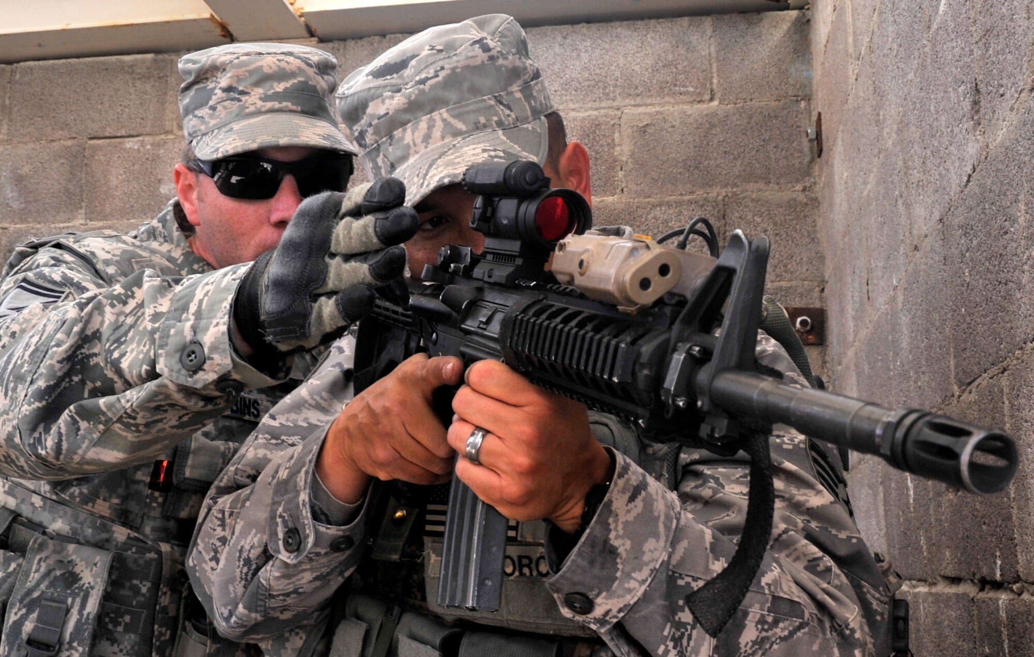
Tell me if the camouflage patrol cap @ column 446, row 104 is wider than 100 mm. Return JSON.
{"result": true}
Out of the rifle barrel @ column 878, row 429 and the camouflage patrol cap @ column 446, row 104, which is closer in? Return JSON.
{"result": "rifle barrel"}
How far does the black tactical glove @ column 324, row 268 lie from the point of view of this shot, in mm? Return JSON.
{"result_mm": 1035}
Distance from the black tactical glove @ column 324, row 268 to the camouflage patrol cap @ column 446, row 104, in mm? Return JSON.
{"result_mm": 368}
